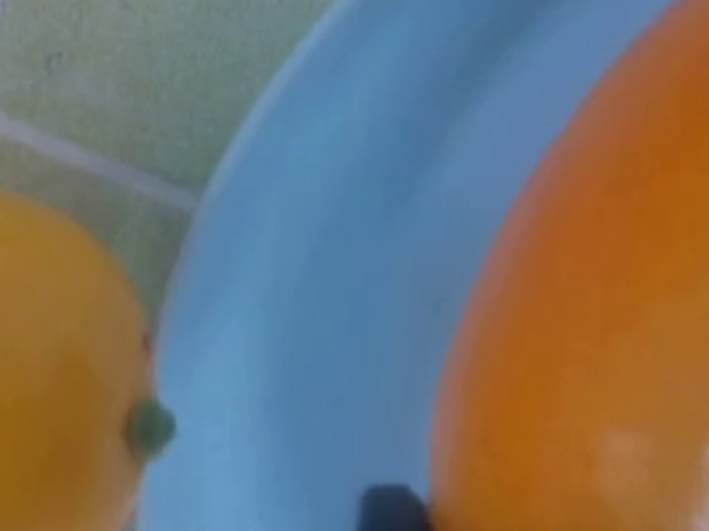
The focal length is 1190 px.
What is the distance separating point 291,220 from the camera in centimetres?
17.9

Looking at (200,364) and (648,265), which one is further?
(200,364)

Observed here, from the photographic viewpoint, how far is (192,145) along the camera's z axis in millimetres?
184

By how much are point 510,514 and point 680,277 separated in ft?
0.072

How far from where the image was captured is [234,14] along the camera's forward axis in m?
0.183

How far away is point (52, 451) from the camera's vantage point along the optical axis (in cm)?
14.5

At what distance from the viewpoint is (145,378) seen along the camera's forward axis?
0.544 ft

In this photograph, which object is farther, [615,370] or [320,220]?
[320,220]

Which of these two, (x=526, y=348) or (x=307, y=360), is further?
(x=307, y=360)

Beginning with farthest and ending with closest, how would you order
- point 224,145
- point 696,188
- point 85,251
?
1. point 224,145
2. point 85,251
3. point 696,188

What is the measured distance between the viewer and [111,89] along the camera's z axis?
7.19 inches

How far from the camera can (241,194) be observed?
7.06 inches

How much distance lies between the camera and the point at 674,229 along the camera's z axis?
0.277 ft

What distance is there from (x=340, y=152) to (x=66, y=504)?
0.218 ft

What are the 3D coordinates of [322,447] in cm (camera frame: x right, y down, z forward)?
(-0.5, 2.8, 18.3)

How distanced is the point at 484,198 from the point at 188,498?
64 mm

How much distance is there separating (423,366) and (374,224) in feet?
0.076

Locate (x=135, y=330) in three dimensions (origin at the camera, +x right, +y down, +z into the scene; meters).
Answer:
(-0.031, 0.009, 0.166)

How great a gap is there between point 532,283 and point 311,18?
0.099m

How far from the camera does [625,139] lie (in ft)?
0.301

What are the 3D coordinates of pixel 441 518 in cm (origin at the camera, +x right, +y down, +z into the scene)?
(0.8, 2.2, 10.2)

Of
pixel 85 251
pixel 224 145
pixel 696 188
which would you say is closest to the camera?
pixel 696 188
